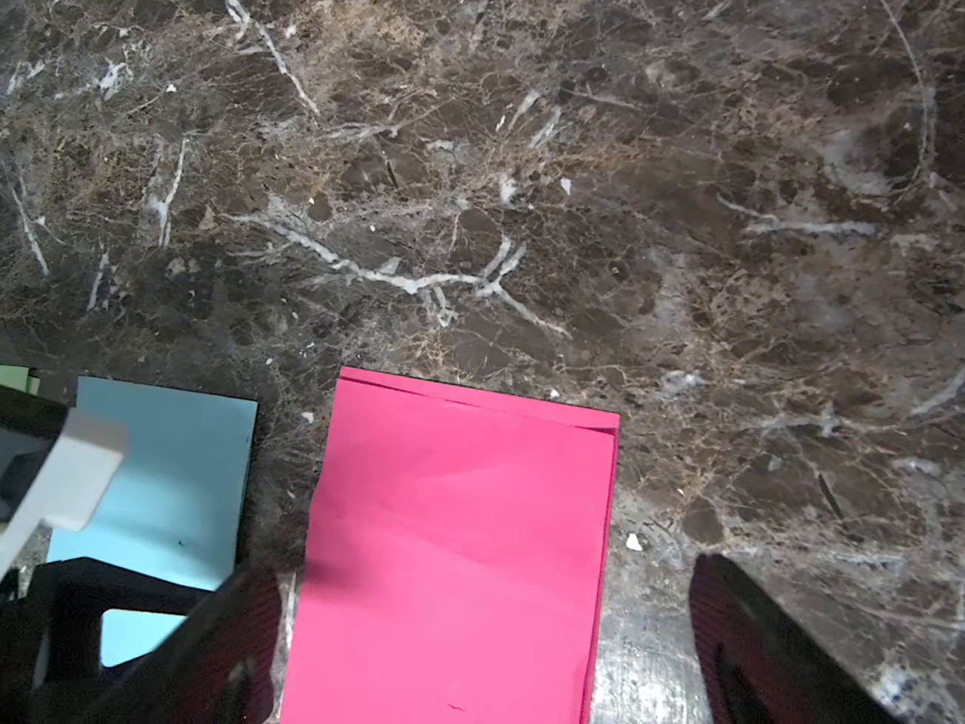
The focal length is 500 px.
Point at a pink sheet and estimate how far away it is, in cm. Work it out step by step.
Pixel: (458, 518)
Endpoints: (307, 544), (602, 582)
Span in the image = √((602 − 307)² + (582 − 544)²) = 297 px
Physical span ≈ 15.3 cm
Depth = focal length × physical span / span in the image = 500 × 15.3 / 297 = 25.8 cm
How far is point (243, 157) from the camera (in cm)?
31.9
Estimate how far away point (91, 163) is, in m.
0.363
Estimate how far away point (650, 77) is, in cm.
24.5
